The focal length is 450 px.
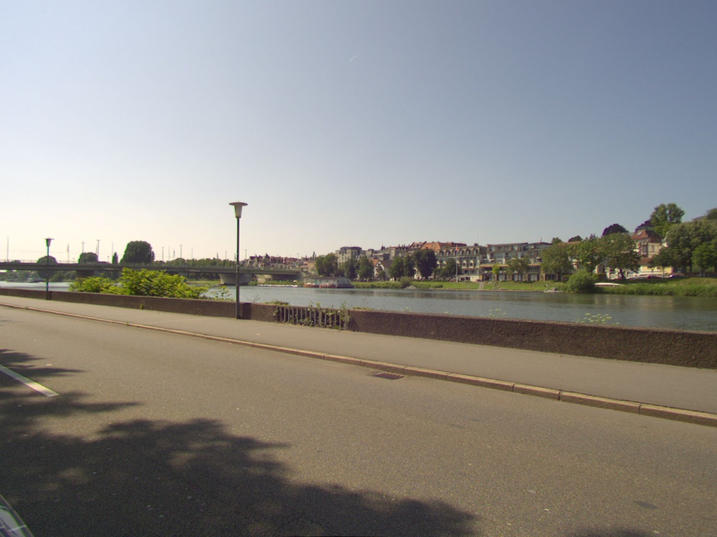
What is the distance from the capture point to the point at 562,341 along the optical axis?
8718 mm

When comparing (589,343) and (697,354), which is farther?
(589,343)

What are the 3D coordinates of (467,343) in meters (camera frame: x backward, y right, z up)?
(-9.79, 2.33, -1.59)

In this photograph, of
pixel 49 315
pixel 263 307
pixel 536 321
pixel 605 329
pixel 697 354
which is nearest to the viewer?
pixel 697 354

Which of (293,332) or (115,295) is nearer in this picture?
(293,332)

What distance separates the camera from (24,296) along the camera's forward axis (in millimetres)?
31515

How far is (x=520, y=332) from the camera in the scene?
30.3 feet

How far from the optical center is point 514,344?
9312mm

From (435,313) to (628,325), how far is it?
3946mm

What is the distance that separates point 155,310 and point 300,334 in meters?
10.5

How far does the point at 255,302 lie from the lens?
669 inches

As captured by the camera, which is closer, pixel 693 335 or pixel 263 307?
pixel 693 335

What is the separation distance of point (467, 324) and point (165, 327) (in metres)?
8.77

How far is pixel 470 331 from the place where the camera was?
9.92 metres

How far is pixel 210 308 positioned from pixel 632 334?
42.9ft

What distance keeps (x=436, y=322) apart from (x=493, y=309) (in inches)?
59.8

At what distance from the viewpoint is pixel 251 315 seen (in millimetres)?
14724

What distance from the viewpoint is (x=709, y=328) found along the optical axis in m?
7.67

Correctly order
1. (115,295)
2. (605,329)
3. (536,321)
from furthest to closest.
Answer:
(115,295) → (536,321) → (605,329)

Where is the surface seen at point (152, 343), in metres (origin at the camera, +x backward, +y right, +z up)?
(-10.19, -4.81, -1.71)

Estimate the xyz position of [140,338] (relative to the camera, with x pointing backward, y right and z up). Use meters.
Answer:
(-11.19, -5.60, -1.74)

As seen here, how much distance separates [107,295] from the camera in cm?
2231

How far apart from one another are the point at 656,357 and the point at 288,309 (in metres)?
9.24
